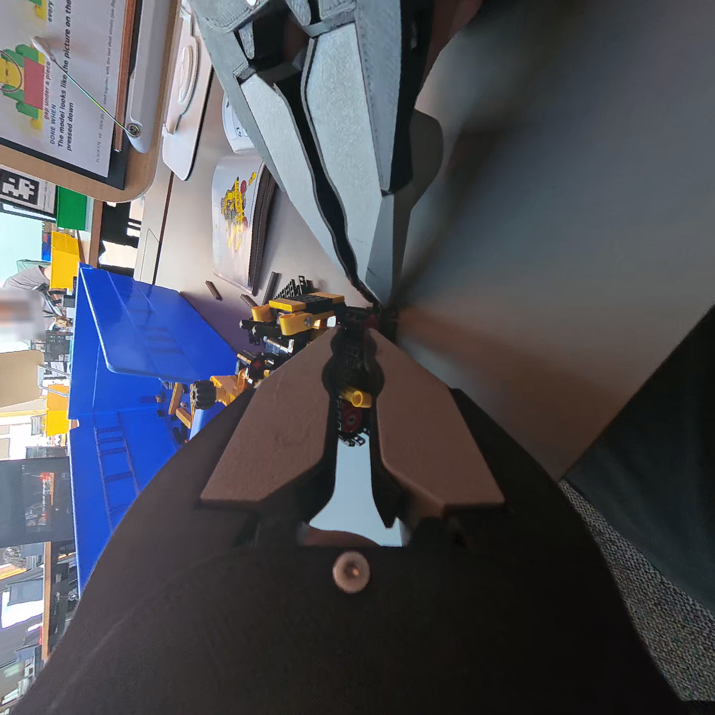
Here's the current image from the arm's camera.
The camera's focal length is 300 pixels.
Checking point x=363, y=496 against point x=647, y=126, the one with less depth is point x=647, y=126.
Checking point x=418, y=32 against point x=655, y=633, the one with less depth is point x=418, y=32.
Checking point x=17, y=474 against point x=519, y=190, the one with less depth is point x=519, y=190.
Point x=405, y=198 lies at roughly 11.0 cm from the camera.
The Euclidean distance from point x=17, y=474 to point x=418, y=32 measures 169.4 cm.
